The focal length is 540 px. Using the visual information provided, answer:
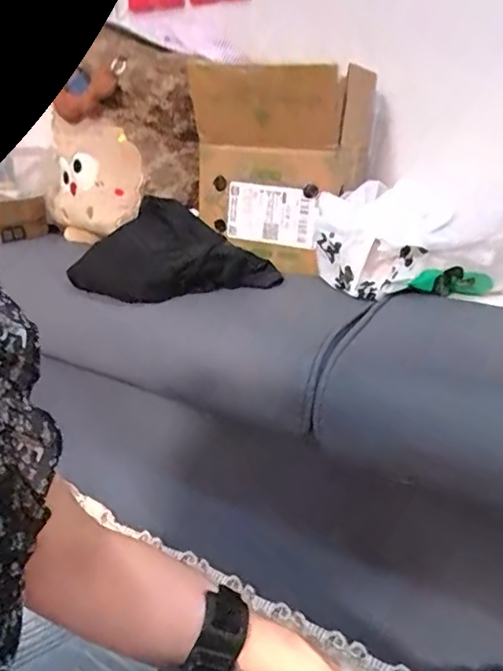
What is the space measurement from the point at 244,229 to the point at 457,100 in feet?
1.05

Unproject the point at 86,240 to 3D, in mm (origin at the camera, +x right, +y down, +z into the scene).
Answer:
(-253, -146, 823)

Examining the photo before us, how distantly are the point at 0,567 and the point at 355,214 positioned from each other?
20.82 inches

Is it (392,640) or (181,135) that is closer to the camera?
(392,640)

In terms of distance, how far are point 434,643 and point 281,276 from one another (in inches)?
17.99

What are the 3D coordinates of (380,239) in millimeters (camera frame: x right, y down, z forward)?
(152, -114, 639)

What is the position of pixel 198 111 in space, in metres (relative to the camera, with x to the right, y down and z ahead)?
(-0.067, -0.283, 0.681)

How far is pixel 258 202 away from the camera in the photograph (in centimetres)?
70.3

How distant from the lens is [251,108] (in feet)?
2.18

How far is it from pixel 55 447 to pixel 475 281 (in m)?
0.52

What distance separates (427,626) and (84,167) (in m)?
0.74

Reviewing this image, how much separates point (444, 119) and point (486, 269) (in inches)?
7.35

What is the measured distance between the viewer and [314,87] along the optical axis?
626mm

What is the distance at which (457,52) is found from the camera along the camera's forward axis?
0.45 metres

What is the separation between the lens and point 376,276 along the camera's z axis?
64.8cm

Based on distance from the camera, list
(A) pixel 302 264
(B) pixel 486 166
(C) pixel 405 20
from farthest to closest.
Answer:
(A) pixel 302 264
(C) pixel 405 20
(B) pixel 486 166

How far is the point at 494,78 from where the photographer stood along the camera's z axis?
0.36 m

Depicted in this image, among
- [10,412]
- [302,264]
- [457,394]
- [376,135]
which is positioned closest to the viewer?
[10,412]

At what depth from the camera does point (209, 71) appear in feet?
2.15

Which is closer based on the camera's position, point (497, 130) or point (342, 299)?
point (497, 130)

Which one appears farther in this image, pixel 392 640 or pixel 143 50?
pixel 143 50

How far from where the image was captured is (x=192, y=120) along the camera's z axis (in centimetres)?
72.7

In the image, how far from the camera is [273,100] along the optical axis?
651mm
